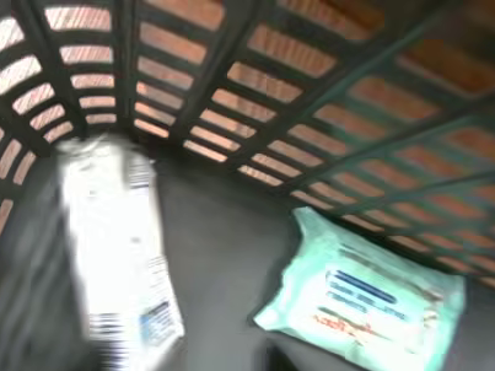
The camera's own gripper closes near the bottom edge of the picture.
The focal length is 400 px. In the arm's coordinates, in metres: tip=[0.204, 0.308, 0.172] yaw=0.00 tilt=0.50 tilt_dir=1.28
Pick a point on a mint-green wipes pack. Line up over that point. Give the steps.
Mint-green wipes pack: pixel (362, 301)
Where the gripper would land: (150, 285)
Error right in the picture ≈ 0.128 m
Error up in the picture ≈ -0.010 m
Picture right, in the arm's axes = (cos(yaw), sin(yaw)) = (cos(0.00), sin(0.00)) = (1.000, 0.000)
Picture up, in the arm's axes = (-sin(yaw), cos(yaw)) = (0.000, 1.000)
Move = error right × picture right + error up × picture up = 0.128 × (1.000, 0.000) + (-0.010) × (0.000, 1.000) = (0.128, -0.010) m
Goal = tip + move = (0.204, 0.308) + (0.128, -0.010) = (0.332, 0.298) m
Distance to move = √(0.128² + (-0.010)²) = 0.128 m
Lined up already (within 0.02 m)? 0.128 ≥ 0.02, so no
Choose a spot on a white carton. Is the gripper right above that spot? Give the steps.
White carton: pixel (113, 265)
Where the gripper would land: (150, 285)
Error right in the picture ≈ -0.021 m
Error up in the picture ≈ 0.012 m
Picture right, in the arm's axes = (cos(yaw), sin(yaw)) = (cos(0.00), sin(0.00)) = (1.000, 0.000)
Picture up, in the arm's axes = (-sin(yaw), cos(yaw)) = (0.000, 1.000)
Move = error right × picture right + error up × picture up = -0.021 × (1.000, 0.000) + 0.012 × (0.000, 1.000) = (-0.021, 0.012) m
Goal = tip + move = (0.204, 0.308) + (-0.021, 0.012) = (0.183, 0.320) m
Distance to move = √((-0.021)² + 0.012²) = 0.024 m
Lined up (within 0.02 m)? 0.024 ≥ 0.02, so no
